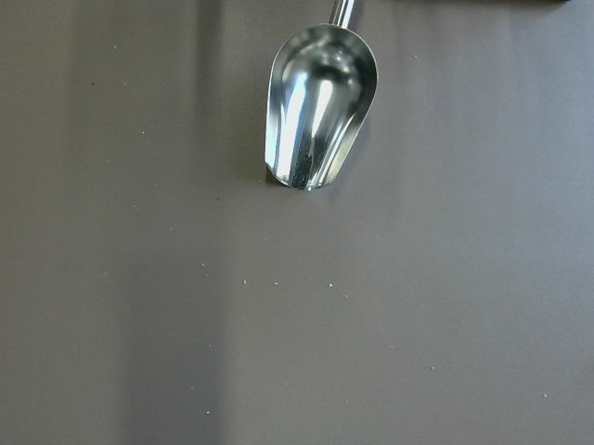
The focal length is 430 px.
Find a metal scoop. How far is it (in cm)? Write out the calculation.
Position in the image: (321, 107)
Endpoints: (315, 188), (326, 24)
Span in the image = sqrt((326 - 315)^2 + (188 - 24)^2) = 164 px
Actual span: about 14.6 cm
Distance = focal length * actual span / span in the image = 430 * 14.6 / 164 = 38.3 cm
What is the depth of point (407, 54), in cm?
43.1
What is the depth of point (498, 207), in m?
0.416
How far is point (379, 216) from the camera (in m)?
0.411
